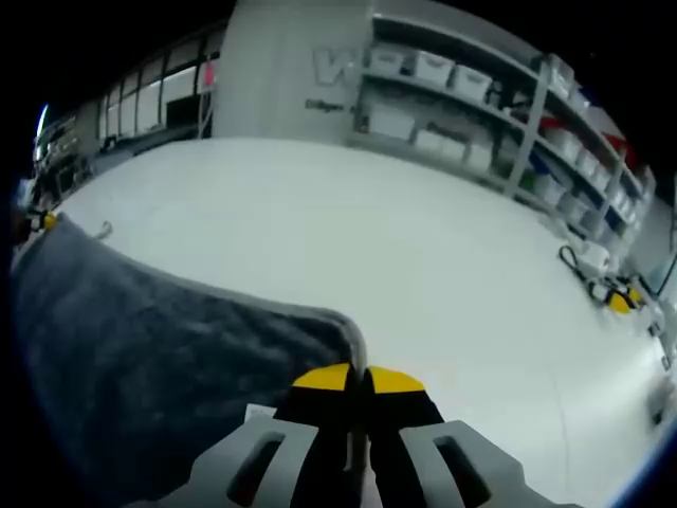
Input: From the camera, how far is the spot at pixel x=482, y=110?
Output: 1.541 m, roughly.
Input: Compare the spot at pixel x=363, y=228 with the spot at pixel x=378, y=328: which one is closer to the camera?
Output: Going with the spot at pixel x=378, y=328.
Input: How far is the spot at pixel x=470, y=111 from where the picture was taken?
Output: 1.705 m from the camera.
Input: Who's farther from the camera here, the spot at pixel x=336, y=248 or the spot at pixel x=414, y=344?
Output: The spot at pixel x=336, y=248 is deeper.
